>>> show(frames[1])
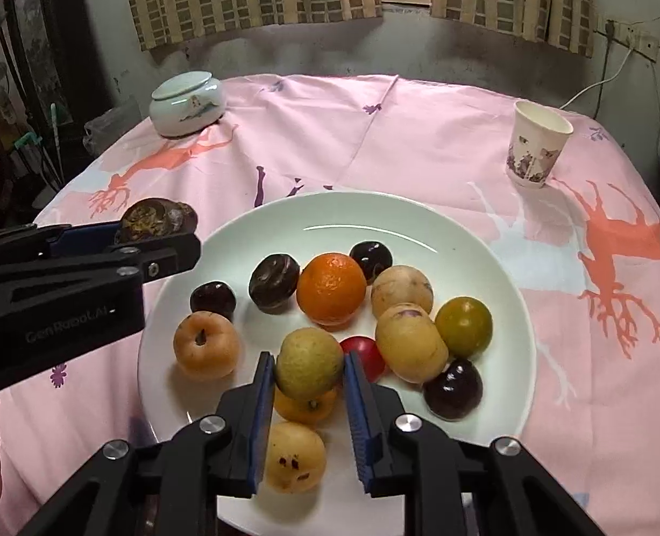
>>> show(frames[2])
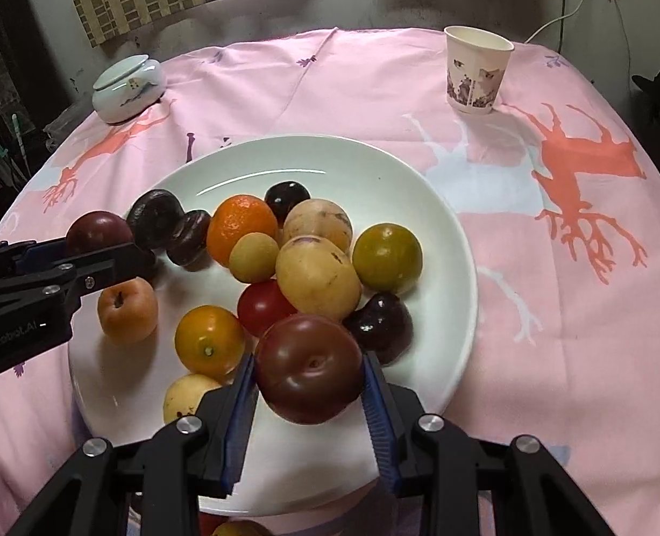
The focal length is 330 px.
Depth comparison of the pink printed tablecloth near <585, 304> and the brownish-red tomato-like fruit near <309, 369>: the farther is the pink printed tablecloth.
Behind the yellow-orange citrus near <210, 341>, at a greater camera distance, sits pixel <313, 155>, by 10 cm.
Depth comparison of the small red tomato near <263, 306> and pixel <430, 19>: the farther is pixel <430, 19>.
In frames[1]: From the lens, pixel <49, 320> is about 6 cm away.
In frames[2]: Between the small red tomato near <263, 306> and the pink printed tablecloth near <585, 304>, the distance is 20 cm.
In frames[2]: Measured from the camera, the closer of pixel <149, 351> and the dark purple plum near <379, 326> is the dark purple plum near <379, 326>.
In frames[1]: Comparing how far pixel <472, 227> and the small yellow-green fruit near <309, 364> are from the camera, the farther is pixel <472, 227>.
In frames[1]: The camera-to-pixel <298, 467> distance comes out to 14 cm.
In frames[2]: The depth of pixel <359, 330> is 15 cm.
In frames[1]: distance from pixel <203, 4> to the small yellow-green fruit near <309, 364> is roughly 126 cm
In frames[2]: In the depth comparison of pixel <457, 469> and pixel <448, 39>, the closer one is pixel <457, 469>.
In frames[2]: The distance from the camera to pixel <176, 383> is 14 cm.
